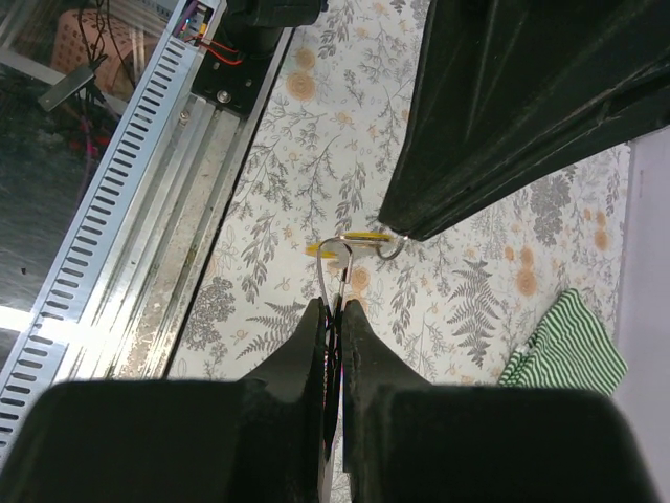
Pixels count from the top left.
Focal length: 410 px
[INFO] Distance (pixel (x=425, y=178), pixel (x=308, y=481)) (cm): 9.0
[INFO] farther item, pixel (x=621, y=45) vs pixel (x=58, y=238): pixel (x=58, y=238)
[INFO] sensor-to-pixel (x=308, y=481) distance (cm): 6.4
